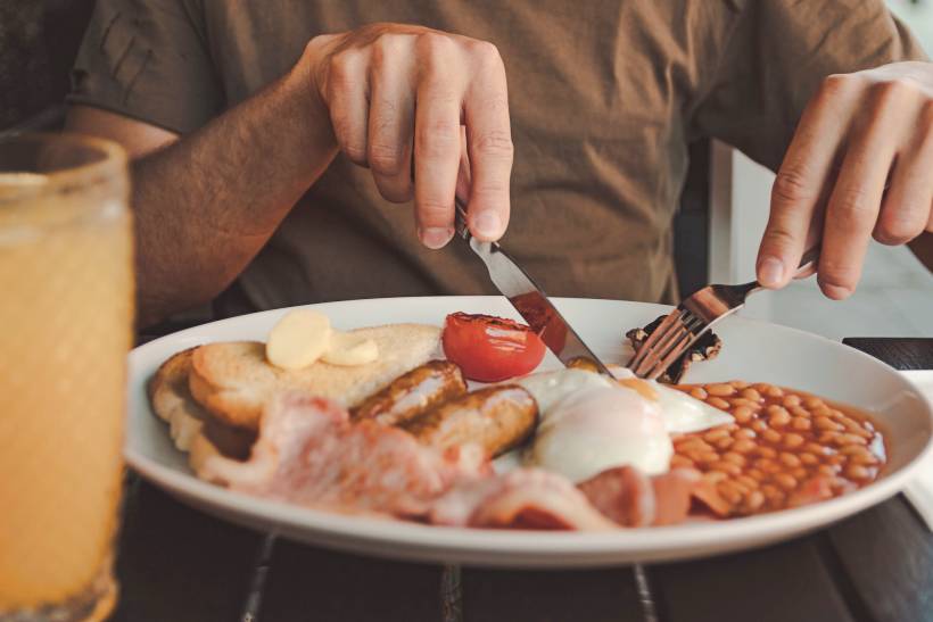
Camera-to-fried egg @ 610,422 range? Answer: About 47.1 centimetres
